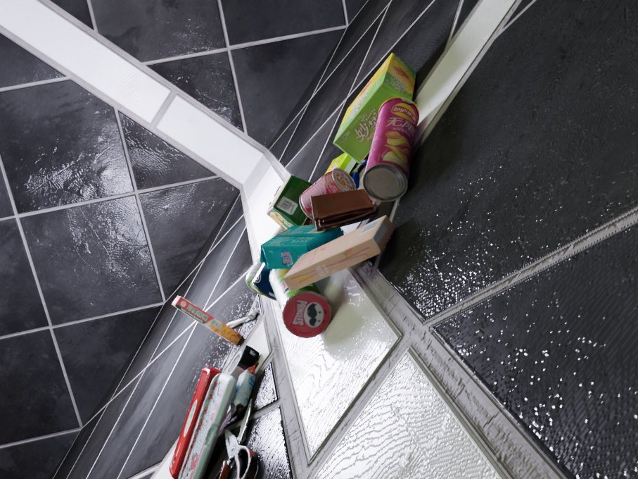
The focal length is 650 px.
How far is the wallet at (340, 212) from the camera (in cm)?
108.7
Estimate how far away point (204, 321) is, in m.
1.373
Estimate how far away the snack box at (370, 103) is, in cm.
128.5
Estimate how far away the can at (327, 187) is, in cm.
120.9
